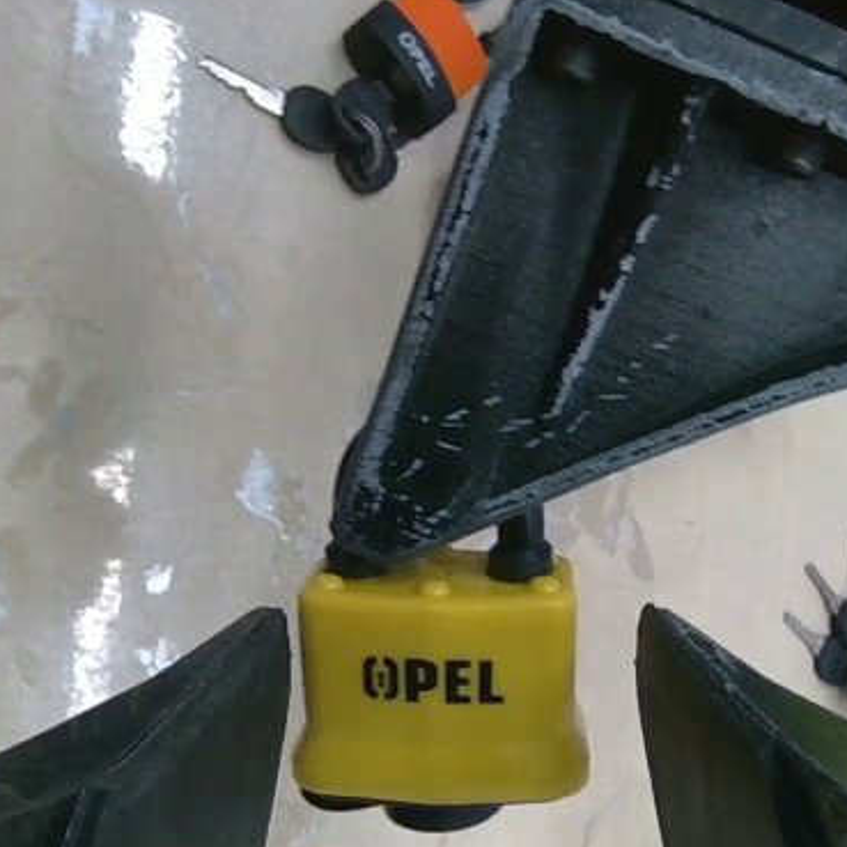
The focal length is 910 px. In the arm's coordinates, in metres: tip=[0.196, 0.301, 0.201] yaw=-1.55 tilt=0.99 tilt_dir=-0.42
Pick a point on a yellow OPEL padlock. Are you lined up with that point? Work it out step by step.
Yellow OPEL padlock: at (441, 687)
Spot straight below the gripper: (461, 625)
Offset right in the image ≈ -0.007 m
Offset up in the image ≈ -0.009 m
Image right, in the arm's axes = (cos(yaw), sin(yaw)) = (cos(-1.55), sin(-1.55)) = (0.021, -1.000)
Image up, in the arm's axes = (-sin(yaw), cos(yaw)) = (1.000, 0.021)
Move = offset right * image right + offset up * image up = -0.007 * (0.021, -1.000) + (-0.009) * (1.000, 0.021) = (-0.009, 0.007) m
Goal = tip + move = (0.196, 0.301) + (-0.009, 0.007) = (0.187, 0.308) m
Length of the move = sqrt((-0.009)^2 + 0.007^2) = 0.011 m
Lined up (within 0.02 m)? 0.011 < 0.02, so yes
